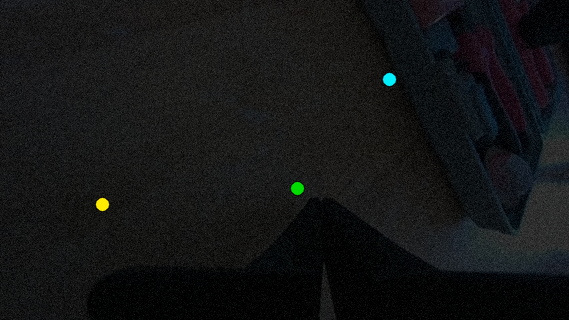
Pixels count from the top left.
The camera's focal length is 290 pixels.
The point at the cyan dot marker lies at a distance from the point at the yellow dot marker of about 6.0 inches.
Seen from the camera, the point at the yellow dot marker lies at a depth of 3.1 inches.
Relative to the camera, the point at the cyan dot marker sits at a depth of 6.6 inches.
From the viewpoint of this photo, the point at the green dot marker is 4.6 inches away.
